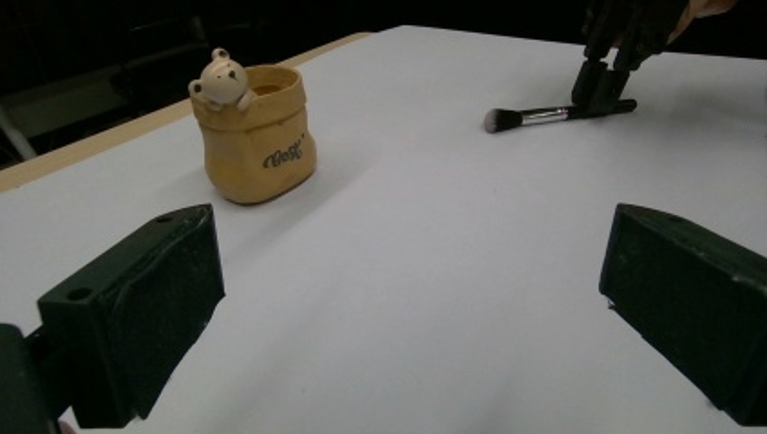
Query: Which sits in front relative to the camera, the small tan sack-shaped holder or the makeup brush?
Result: small tan sack-shaped holder
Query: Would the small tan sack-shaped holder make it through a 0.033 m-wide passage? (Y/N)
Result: N
